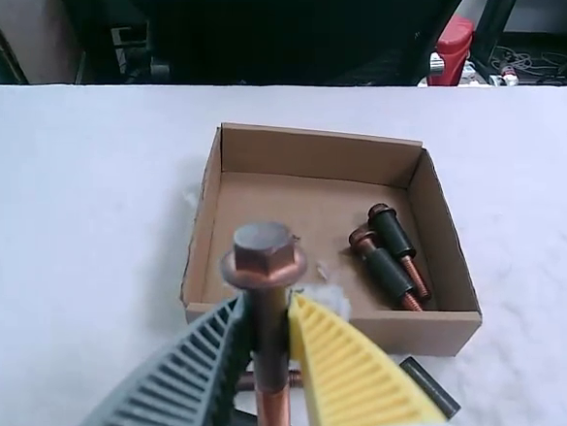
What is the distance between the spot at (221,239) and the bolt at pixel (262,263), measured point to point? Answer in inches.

approximately 8.1 inches

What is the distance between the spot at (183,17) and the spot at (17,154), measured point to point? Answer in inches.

approximately 13.7 inches

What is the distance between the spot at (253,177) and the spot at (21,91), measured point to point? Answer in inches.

approximately 10.3 inches

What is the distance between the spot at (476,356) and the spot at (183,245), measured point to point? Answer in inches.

approximately 7.8 inches

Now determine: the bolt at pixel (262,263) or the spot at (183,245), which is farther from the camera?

the spot at (183,245)

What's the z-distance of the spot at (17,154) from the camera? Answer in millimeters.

approximately 363 millimeters

